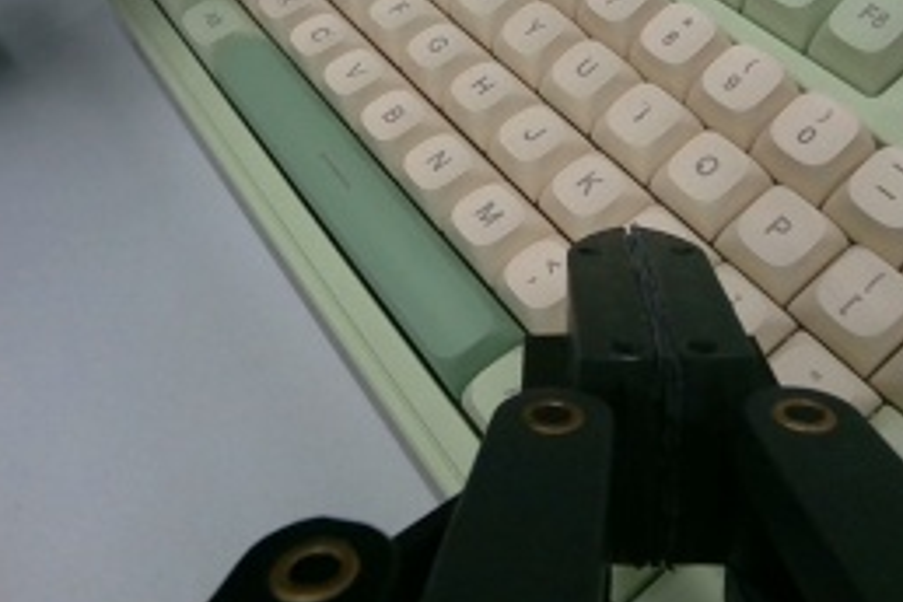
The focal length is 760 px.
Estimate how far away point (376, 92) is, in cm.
18.1
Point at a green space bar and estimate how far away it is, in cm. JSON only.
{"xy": [446, 313], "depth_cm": 14.7}
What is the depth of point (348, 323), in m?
0.16
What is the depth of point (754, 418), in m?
0.07
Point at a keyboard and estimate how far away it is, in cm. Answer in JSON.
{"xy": [498, 43], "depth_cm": 18.2}
